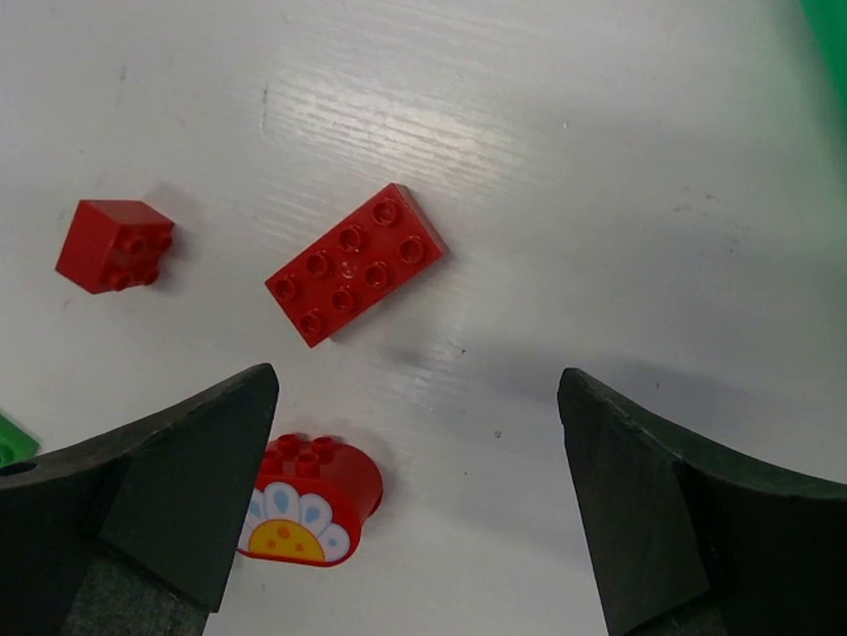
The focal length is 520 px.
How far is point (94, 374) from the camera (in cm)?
24.2
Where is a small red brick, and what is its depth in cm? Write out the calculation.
Position in the image: (117, 244)
Edges: (100, 293), (133, 200)
Size in the image = sqrt((133 - 100)^2 + (293 - 200)^2) = 99 px
Actual size ≈ 4.0 cm
Distance from the camera = focal length * actual size / size in the image = 520 * 4.0 / 99 = 21.0 cm
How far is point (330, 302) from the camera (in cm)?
19.0
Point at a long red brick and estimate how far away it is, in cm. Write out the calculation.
Position in the image: (355, 263)
Edges: (285, 313), (424, 215)
Size in the image = sqrt((424 - 285)^2 + (313 - 215)^2) = 170 px
Actual size ≈ 6.4 cm
Distance from the camera = focal length * actual size / size in the image = 520 * 6.4 / 170 = 19.6 cm
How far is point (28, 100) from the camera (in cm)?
21.9
